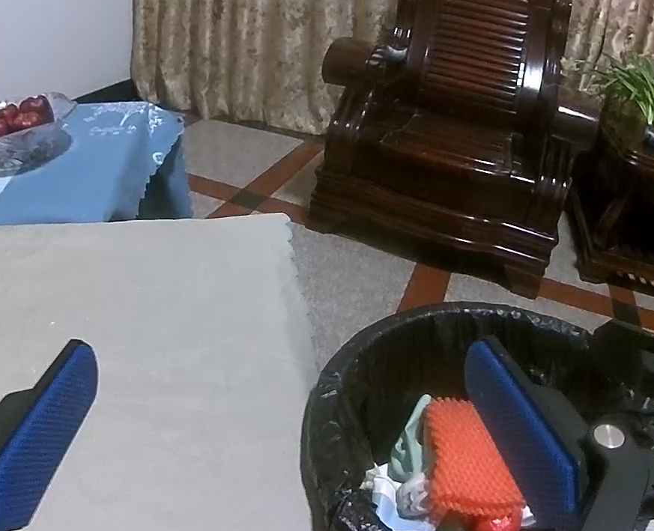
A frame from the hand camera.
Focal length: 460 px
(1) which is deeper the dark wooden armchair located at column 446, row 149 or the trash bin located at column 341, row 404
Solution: The dark wooden armchair.
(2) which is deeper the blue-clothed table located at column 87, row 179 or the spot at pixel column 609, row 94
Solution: The spot at pixel column 609, row 94.
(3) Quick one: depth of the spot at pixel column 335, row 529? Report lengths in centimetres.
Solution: Around 28.5 centimetres.
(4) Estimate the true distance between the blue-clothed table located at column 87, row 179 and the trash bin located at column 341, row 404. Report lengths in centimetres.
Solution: Around 59.5 centimetres.
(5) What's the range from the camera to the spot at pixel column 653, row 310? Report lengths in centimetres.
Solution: Around 134.2 centimetres.
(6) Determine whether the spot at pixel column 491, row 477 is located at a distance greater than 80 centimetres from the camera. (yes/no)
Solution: No.
